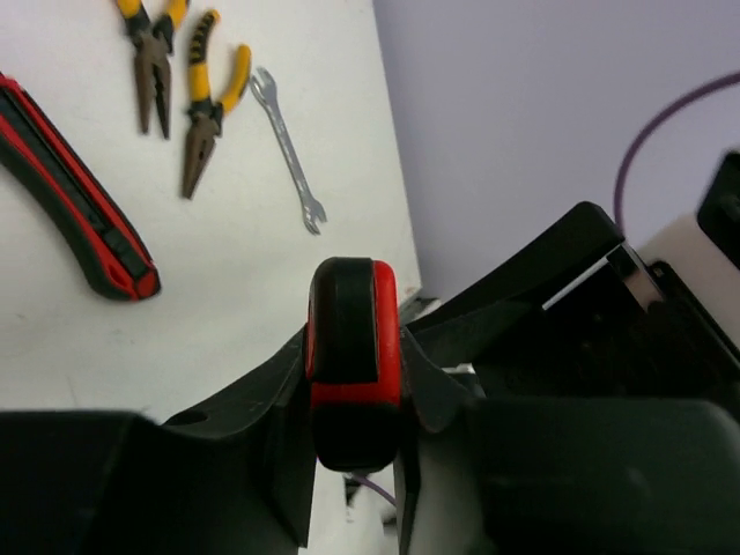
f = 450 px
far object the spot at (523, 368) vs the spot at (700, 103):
spot at (700, 103)
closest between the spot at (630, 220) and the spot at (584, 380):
spot at (584, 380)
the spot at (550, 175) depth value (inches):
27
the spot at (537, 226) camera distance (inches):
28
